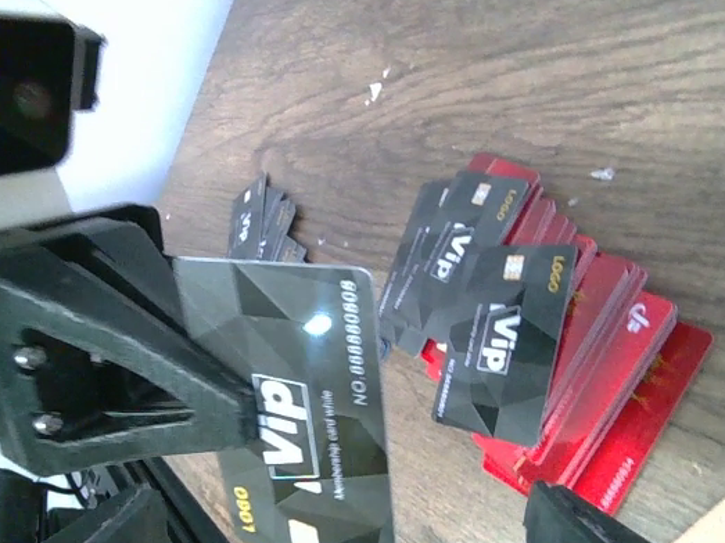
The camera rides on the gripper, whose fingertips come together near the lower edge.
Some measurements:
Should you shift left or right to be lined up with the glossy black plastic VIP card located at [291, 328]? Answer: left
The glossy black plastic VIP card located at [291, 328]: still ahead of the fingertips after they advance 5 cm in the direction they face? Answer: nope
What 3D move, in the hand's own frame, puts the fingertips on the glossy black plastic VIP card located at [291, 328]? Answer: 1.2 cm to the left, then 2.1 cm up, then 3.4 cm forward
